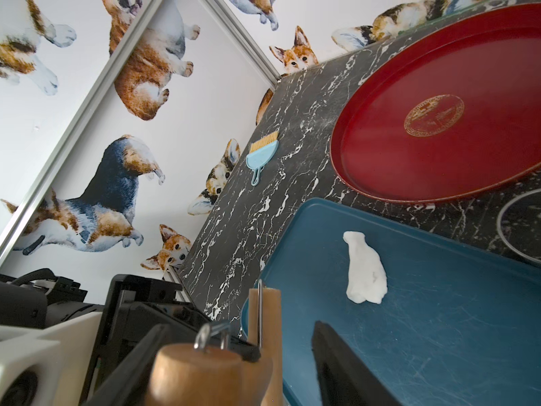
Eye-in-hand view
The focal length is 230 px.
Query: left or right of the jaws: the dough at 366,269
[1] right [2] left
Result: 1
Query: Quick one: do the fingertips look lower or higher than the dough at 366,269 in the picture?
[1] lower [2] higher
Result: 1
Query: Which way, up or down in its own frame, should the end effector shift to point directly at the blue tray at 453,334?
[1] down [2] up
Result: 1
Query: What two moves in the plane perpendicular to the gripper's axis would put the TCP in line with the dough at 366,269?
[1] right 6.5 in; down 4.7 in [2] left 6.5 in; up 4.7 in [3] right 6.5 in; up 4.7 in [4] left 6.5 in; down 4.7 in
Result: 1
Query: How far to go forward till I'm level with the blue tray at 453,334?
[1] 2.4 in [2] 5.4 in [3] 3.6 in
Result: 3
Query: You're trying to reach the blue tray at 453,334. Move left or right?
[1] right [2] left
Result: 1
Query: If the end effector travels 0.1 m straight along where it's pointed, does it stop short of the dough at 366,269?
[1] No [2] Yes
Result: 2
